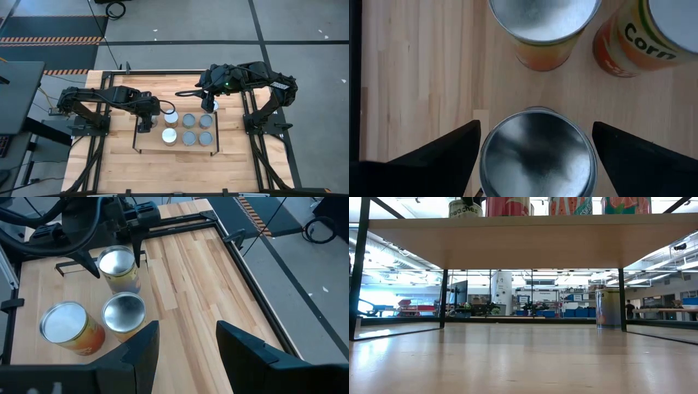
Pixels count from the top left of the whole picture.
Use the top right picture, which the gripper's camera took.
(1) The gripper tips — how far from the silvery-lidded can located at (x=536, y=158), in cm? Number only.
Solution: 1.7
